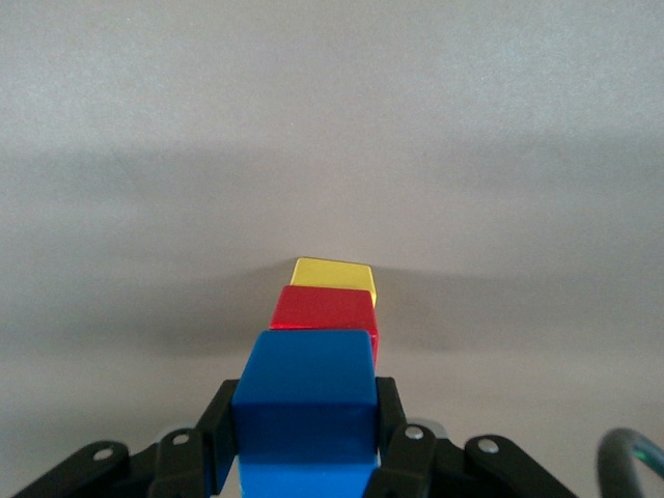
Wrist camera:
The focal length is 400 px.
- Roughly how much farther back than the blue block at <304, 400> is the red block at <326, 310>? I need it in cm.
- 6.5 cm more distance.
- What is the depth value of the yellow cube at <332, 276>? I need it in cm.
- The yellow cube at <332, 276> sits about 24.4 cm away.
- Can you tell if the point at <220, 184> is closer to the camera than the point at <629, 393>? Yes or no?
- yes
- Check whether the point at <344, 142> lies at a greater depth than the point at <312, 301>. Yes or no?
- yes
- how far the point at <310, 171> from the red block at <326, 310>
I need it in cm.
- Just about 9.6 cm.
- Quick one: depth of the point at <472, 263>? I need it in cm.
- It's 27.0 cm away.
